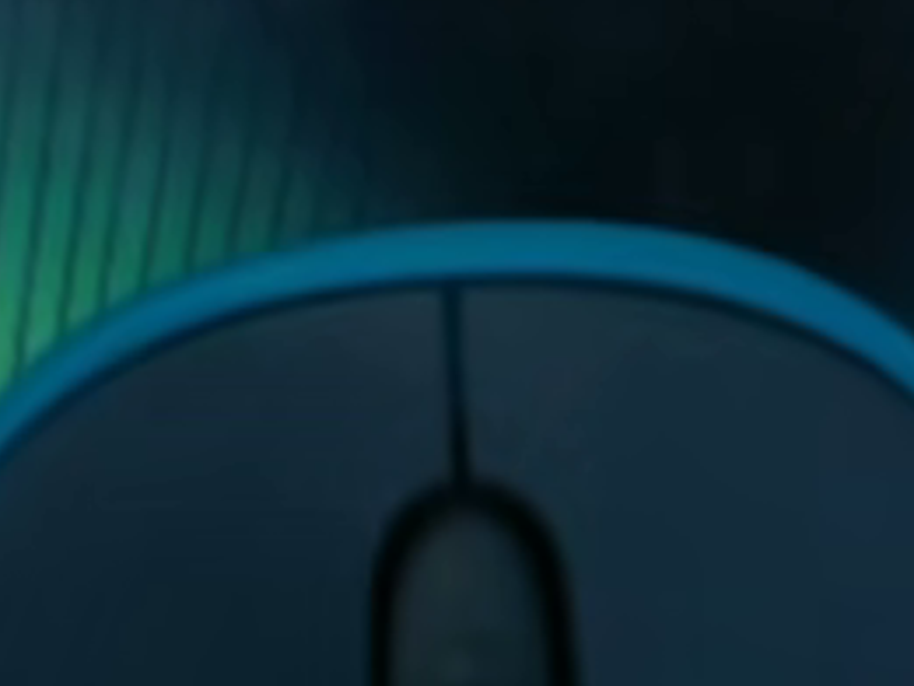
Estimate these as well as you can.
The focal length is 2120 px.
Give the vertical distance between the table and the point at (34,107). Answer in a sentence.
Its height is 0.0 centimetres.

